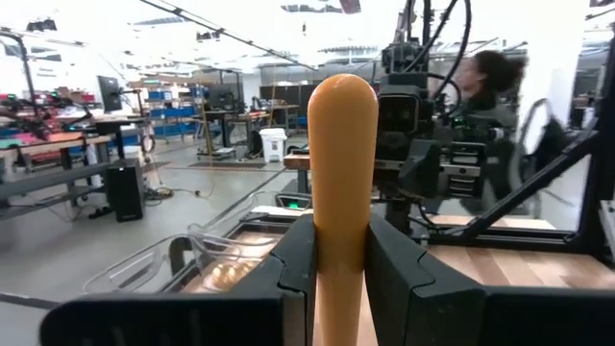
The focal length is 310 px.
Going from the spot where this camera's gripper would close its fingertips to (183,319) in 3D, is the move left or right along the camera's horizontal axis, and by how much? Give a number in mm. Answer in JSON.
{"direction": "left", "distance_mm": 25}

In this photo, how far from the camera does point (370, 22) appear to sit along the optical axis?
5084 mm

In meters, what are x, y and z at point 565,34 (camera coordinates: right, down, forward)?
(3.405, -1.877, 4.091)

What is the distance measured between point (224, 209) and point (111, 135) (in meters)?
1.811

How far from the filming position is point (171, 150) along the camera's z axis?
18.001 ft

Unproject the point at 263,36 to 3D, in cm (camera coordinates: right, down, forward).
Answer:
(-76.8, -233.7, 519.9)

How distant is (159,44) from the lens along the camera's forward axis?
16.831 ft

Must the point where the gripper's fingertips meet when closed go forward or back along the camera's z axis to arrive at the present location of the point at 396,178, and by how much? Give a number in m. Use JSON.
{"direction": "forward", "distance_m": 0.235}

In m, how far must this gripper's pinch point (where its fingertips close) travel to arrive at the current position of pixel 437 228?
0.653

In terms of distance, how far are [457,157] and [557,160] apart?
42.0cm

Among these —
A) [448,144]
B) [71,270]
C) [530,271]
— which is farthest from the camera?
[71,270]

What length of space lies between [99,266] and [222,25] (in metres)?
4.234

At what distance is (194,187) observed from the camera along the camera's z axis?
4229 mm

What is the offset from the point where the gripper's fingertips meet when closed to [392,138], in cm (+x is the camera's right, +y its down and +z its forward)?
(8.4, -6.0, 24.3)

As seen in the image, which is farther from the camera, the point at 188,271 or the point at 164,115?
the point at 164,115

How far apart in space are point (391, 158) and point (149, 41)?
5889 millimetres

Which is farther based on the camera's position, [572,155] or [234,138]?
[234,138]

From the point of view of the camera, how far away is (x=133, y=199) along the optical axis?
127.51 inches

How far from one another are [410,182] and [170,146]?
5.859 m

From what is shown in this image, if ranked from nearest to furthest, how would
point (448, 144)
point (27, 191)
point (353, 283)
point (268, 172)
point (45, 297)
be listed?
1. point (353, 283)
2. point (448, 144)
3. point (45, 297)
4. point (27, 191)
5. point (268, 172)

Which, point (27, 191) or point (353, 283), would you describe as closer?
point (353, 283)

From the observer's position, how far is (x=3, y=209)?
3.034 meters

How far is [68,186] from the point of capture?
11.704 feet

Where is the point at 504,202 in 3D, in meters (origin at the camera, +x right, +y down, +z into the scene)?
(0.398, 0.055, 0.631)

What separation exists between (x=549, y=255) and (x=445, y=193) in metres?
0.455

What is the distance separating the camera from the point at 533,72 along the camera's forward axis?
4382mm

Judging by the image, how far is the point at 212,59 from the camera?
533.5 centimetres
